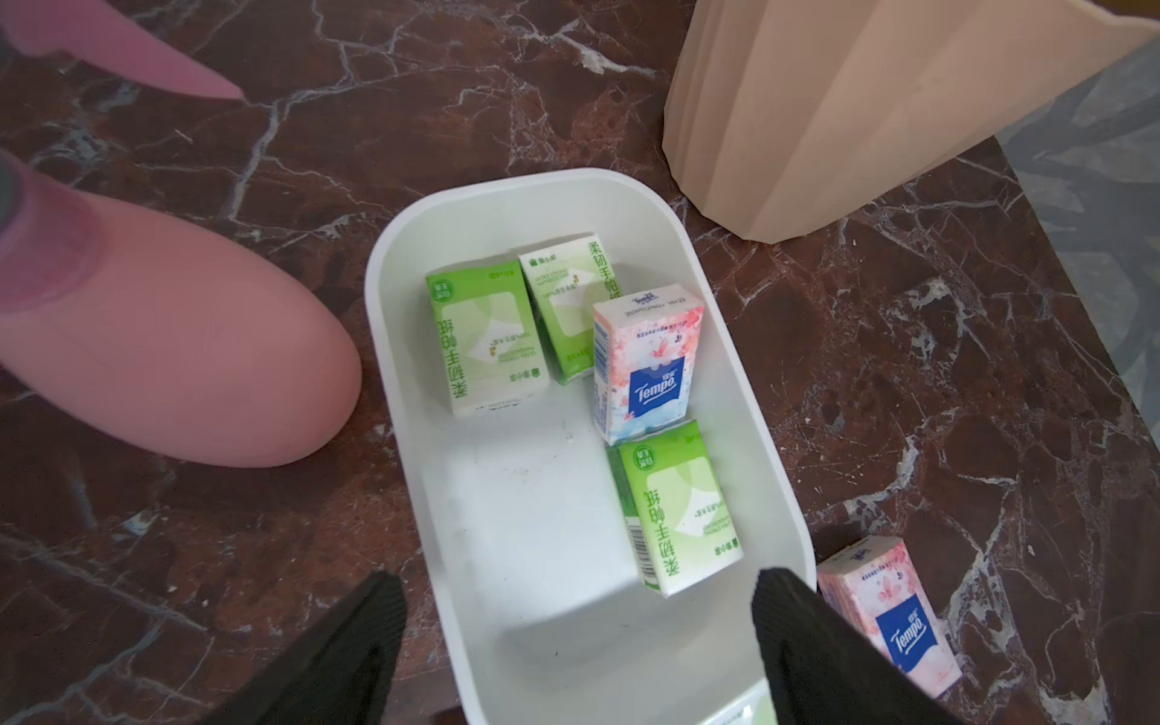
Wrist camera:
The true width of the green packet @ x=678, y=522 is fifty-five millimetres.
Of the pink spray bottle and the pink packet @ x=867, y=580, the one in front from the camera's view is the pink spray bottle.
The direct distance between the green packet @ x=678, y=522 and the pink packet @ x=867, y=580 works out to one hundred twenty-four millimetres.
